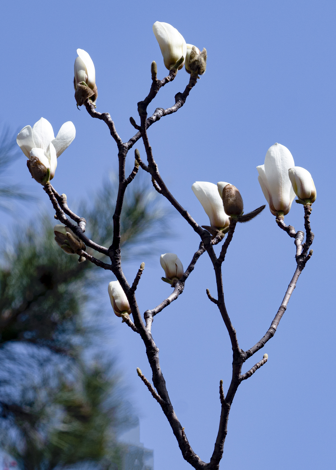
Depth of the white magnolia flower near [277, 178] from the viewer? approx. 744 mm
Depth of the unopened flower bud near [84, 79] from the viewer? approx. 731 mm
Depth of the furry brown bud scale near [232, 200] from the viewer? approx. 631 mm
